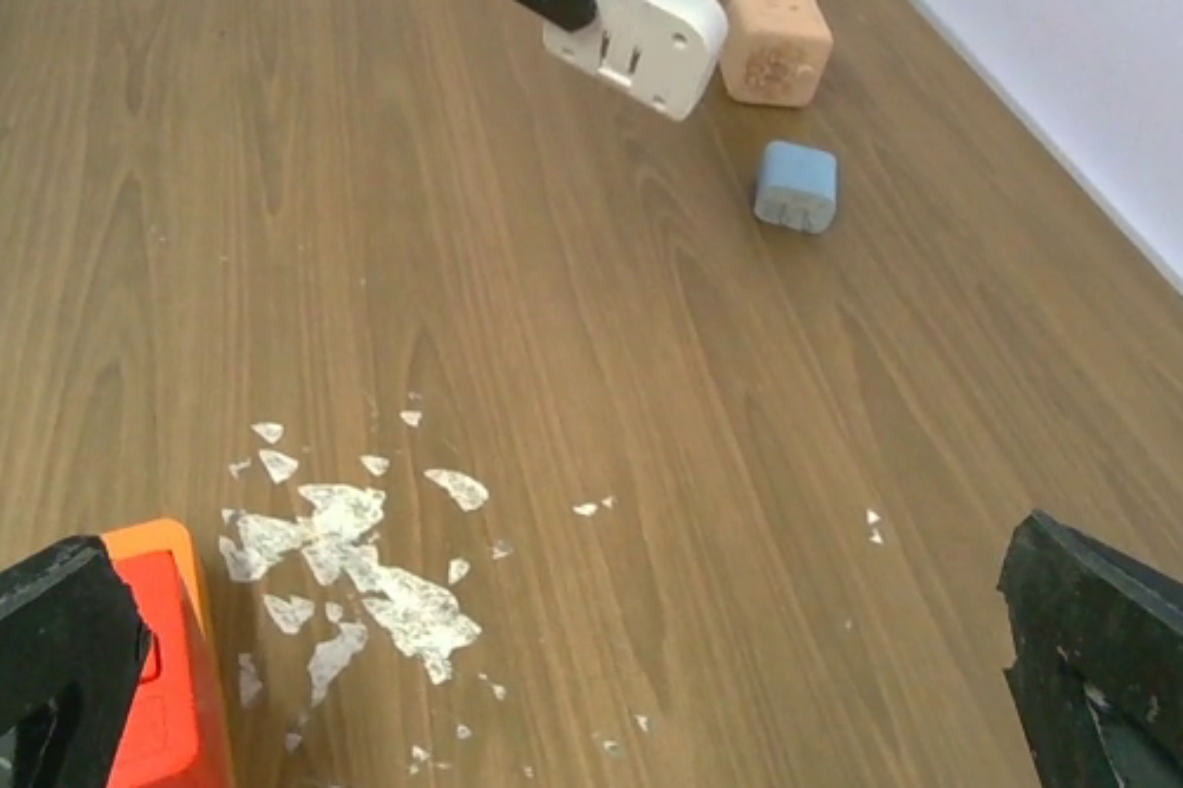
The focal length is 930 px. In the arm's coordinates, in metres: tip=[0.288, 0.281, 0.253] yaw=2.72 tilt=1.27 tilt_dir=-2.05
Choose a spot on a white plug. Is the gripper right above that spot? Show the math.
White plug: at (652, 41)
Spot straight below the gripper: below the image
Offset right in the image ≈ 0.044 m
Offset up in the image ≈ 0.241 m
Image right, in the arm's axes = (cos(yaw), sin(yaw)) = (cos(2.72), sin(2.72)) = (-0.912, 0.409)
Image up, in the arm's axes = (-sin(yaw), cos(yaw)) = (-0.409, -0.912)
Move = offset right × image right + offset up × image up = 0.044 × (-0.912, 0.409) + 0.241 × (-0.409, -0.912) = (-0.139, -0.202) m
Target = tip + move = (0.288, 0.281) + (-0.139, -0.202) = (0.149, 0.079) m
Distance to move = √((-0.139)² + (-0.202)²) = 0.245 m
Lined up (within 0.02 m)? 0.245 ≥ 0.02, so no
